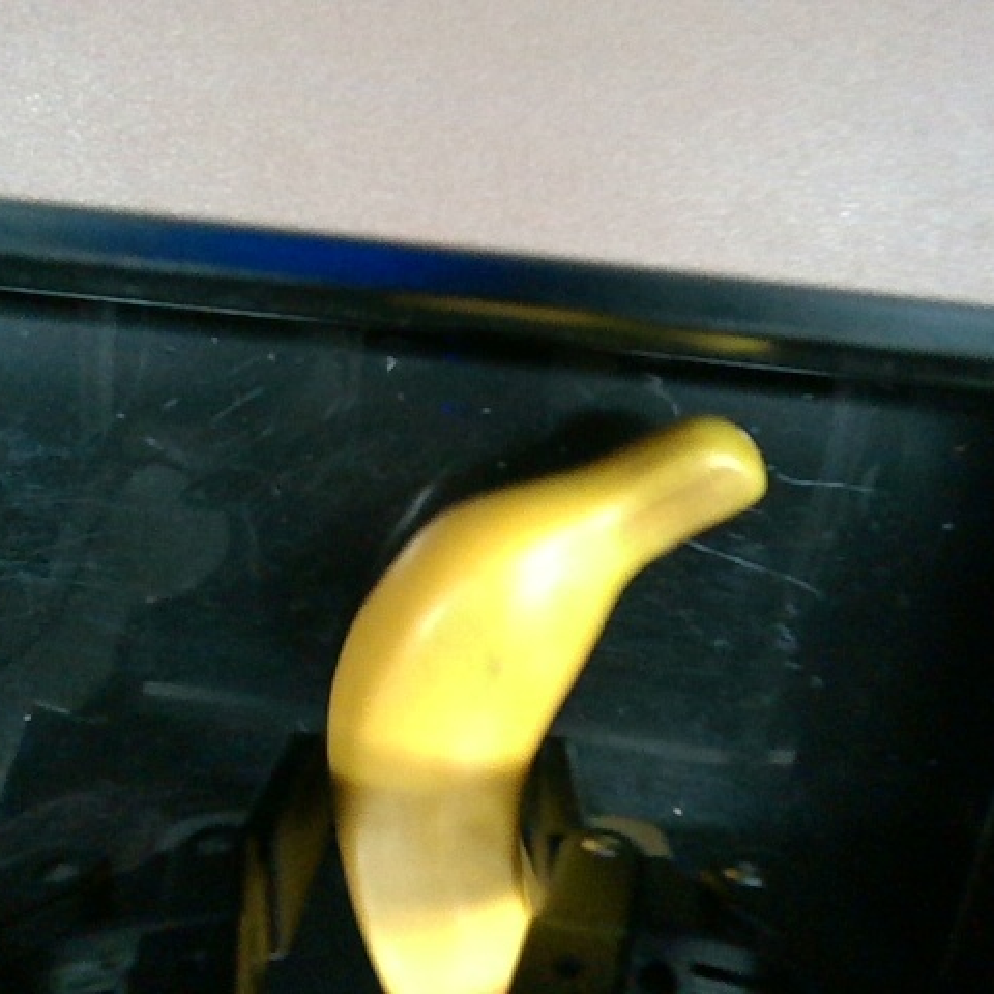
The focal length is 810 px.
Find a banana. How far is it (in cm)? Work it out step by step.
Pixel: (466, 647)
Endpoints: (362, 935), (611, 455)
Apparent size = sqrt((611 - 362)^2 + (935 - 455)^2) = 541 px
True size ≈ 9.0 cm
Distance = focal length * true size / apparent size = 810 * 9.0 / 541 = 13.5 cm
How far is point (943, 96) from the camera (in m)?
0.142
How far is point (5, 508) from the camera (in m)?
0.161
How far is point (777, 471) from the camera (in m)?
0.158
